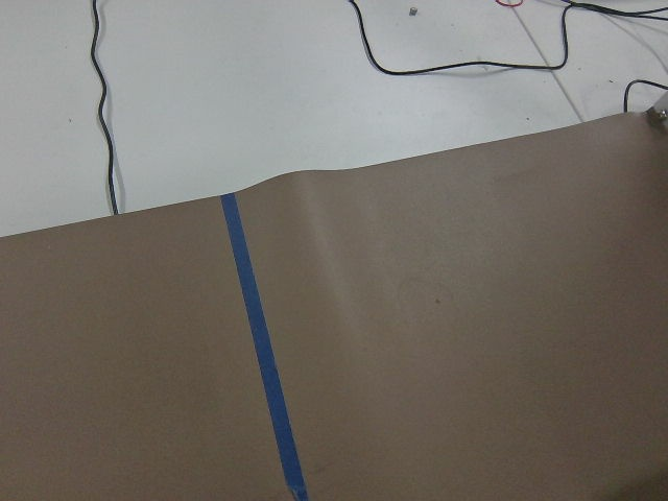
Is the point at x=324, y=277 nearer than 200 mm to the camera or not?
no
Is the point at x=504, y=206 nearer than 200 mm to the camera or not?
no
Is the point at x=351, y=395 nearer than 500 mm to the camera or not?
yes
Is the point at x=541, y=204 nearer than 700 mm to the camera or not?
yes
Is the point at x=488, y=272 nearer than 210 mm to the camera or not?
no
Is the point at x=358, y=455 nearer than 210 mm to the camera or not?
no
